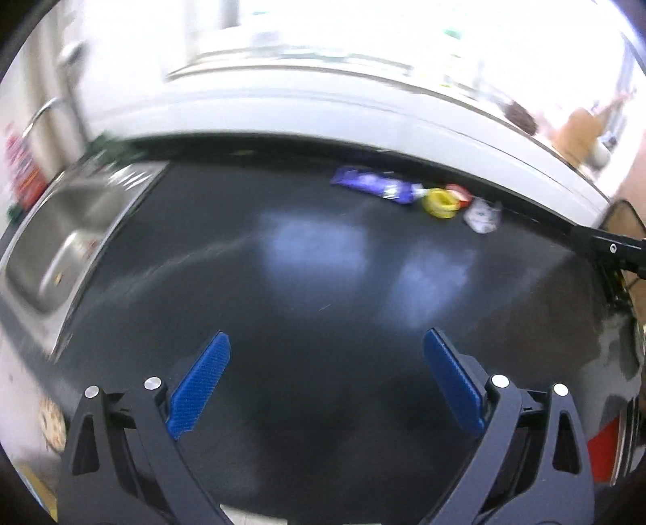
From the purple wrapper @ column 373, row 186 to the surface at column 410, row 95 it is 170 mm.
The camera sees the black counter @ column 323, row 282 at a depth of 276 mm.
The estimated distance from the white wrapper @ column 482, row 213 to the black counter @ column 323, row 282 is 339 mm.
